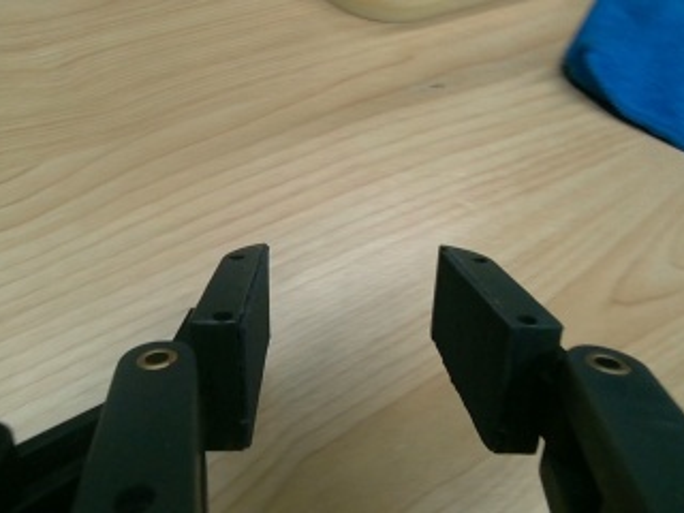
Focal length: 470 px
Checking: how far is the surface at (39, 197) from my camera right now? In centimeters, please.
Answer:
14.1
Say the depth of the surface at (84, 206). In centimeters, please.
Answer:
14.2
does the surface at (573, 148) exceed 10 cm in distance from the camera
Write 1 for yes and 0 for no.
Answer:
1
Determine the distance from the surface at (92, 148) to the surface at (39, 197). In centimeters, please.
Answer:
2.5
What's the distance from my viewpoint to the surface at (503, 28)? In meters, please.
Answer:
0.233
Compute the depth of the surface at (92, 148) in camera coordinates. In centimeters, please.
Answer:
15.4
